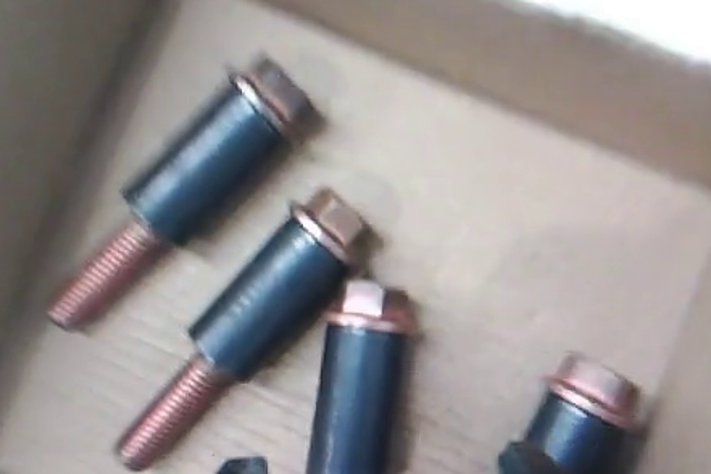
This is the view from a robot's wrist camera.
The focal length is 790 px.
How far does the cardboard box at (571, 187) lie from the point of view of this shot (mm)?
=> 163 millimetres
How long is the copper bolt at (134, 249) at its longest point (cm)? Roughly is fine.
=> 3 centimetres
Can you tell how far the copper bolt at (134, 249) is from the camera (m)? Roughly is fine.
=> 0.16 metres
